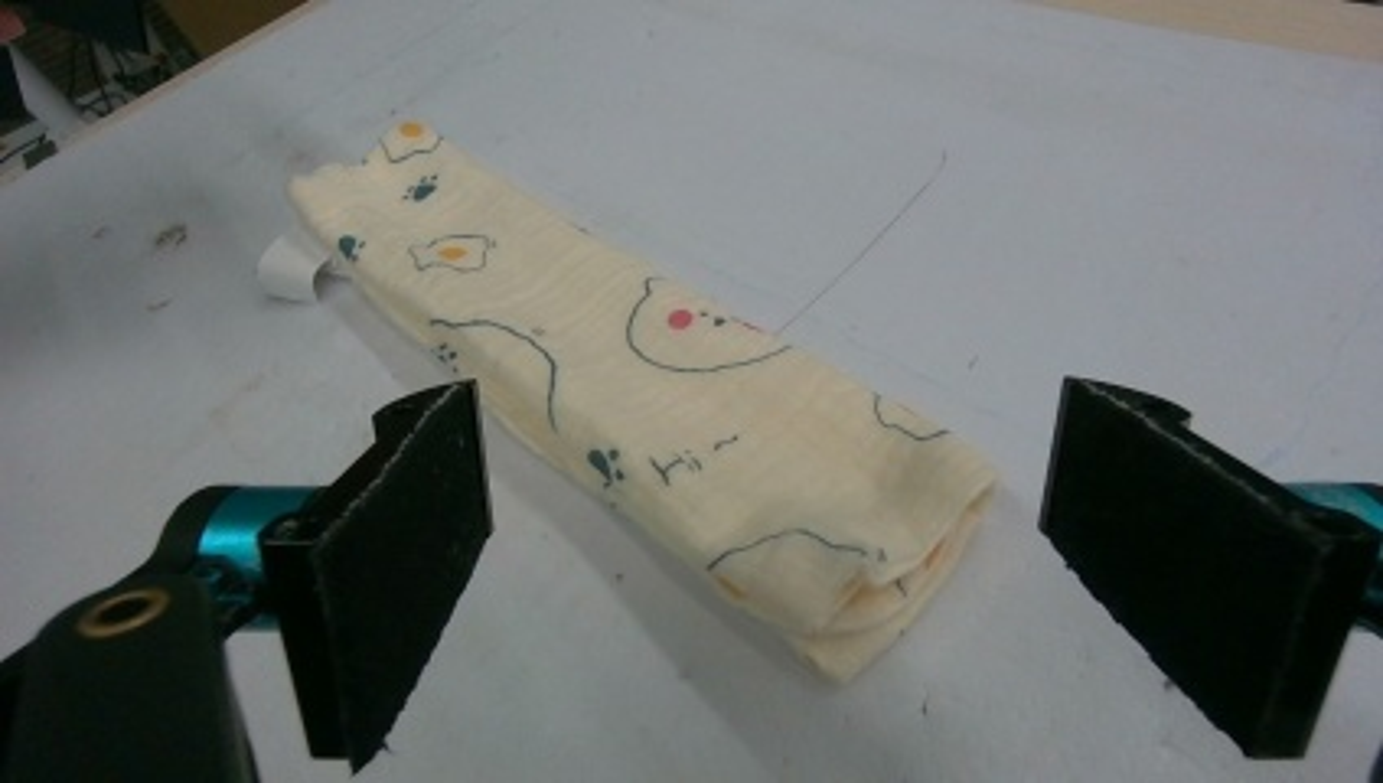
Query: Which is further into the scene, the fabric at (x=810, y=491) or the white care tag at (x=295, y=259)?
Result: The more distant is the white care tag.
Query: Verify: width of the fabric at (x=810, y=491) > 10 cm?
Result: No.
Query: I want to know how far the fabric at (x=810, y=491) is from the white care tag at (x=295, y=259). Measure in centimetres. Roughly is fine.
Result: Best guess: 24 cm.
